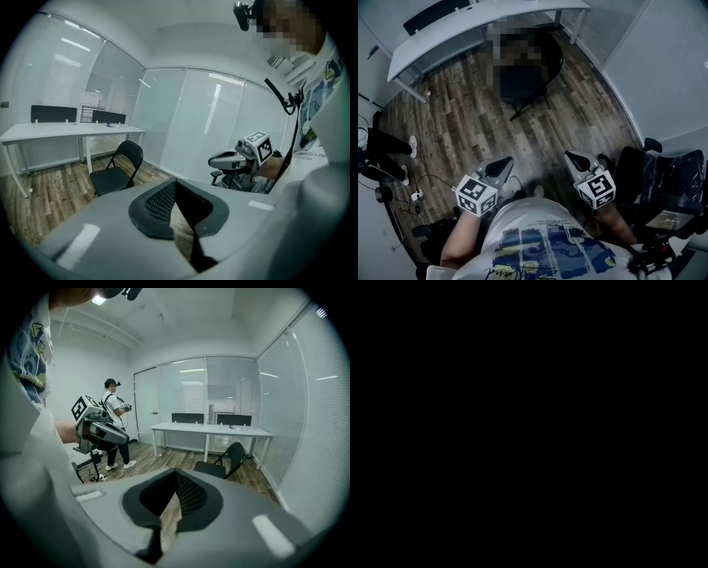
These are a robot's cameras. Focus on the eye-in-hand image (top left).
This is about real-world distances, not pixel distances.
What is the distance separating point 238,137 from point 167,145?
1.368 m

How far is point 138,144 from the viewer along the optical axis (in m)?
1.889

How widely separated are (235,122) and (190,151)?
100.4cm

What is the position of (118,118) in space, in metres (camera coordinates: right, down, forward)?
(-1.253, -0.475, 1.668)

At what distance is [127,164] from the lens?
1.653 m

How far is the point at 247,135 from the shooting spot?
3.846 feet

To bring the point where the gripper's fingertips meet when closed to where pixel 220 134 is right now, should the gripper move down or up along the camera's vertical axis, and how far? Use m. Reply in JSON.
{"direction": "up", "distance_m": 0.147}

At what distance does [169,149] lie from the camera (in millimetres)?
1721

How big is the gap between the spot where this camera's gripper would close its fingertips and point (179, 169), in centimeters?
167.7

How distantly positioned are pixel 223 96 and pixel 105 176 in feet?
6.933

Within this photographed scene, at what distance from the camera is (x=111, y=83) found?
3.983 feet

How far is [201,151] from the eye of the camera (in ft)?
4.903

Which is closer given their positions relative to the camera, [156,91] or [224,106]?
[224,106]

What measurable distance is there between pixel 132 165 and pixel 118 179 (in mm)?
952

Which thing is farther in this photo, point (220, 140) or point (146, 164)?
point (146, 164)

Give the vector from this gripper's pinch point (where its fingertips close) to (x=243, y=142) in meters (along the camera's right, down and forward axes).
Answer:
(0.211, -0.044, 0.101)

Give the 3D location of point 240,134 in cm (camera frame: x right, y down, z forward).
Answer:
(118.5, -9.3, 122.1)

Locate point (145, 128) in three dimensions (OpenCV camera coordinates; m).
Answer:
(-0.657, -0.255, 1.892)

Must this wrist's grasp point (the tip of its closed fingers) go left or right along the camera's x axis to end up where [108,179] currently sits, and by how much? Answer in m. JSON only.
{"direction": "left", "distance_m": 0.698}

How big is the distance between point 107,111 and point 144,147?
1.151 m

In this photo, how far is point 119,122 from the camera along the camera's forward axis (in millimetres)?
1721

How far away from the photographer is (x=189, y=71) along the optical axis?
1.420 meters

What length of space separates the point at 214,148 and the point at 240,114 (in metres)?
0.797

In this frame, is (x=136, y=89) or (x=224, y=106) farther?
(x=136, y=89)

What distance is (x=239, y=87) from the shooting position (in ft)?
3.710
